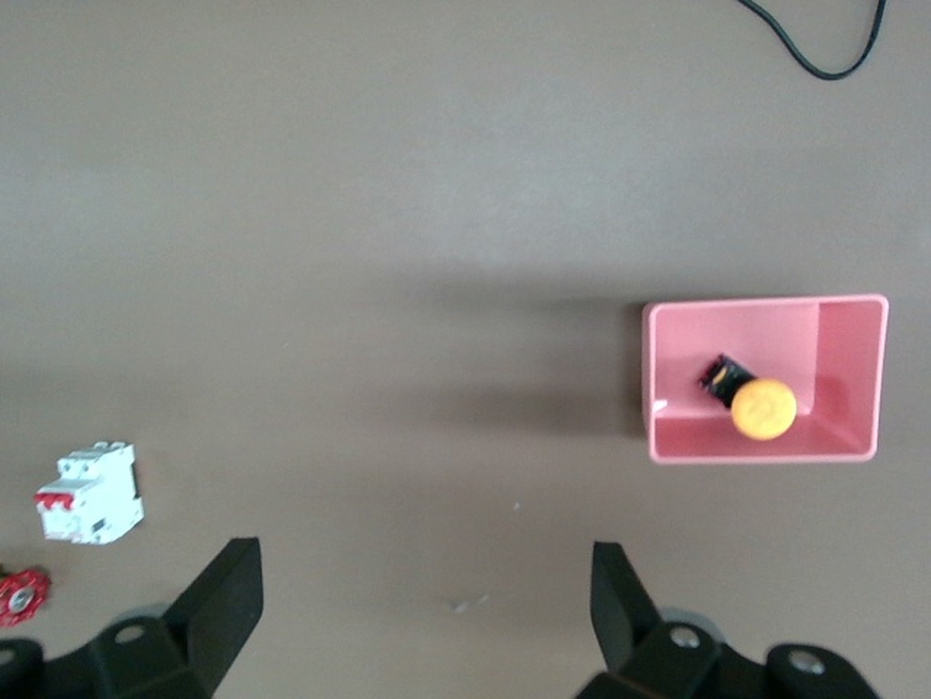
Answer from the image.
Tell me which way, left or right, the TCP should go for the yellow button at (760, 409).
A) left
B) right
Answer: B
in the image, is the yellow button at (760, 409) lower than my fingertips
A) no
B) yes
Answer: A
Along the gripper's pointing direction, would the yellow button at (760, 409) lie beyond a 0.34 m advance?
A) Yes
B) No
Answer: B
